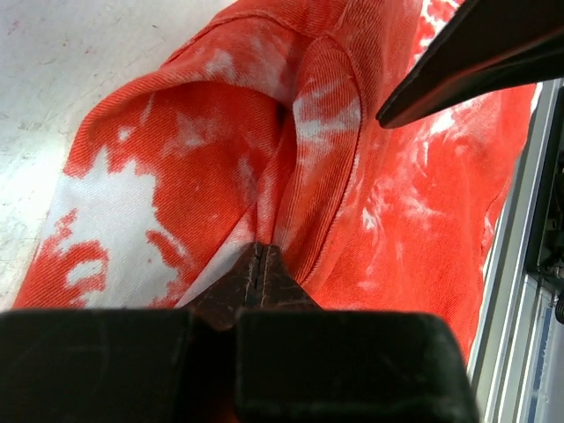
Would pixel (x=310, y=189) be more than 9.2 in from the camera in this shot?
A. Yes
B. No
B. No

Would pixel (x=475, y=240) be more than 3.8 in from the camera in this shot?
A. Yes
B. No
A. Yes

Would pixel (x=378, y=380) be more than 0.6 in from the camera in this shot?
A. Yes
B. No
A. Yes

Would pixel (x=213, y=234) be more than 4 in from the camera in this shot?
A. Yes
B. No
A. Yes

Would pixel (x=332, y=195) be more than 3 in from the camera in this shot?
A. Yes
B. No
A. Yes

Would pixel (x=330, y=135) be more than 7 in from the camera in this shot?
A. No
B. Yes
A. No

Along the viewing direction, how far away is pixel (x=409, y=116)?
A. 8.9 in
B. 4.1 in
B. 4.1 in

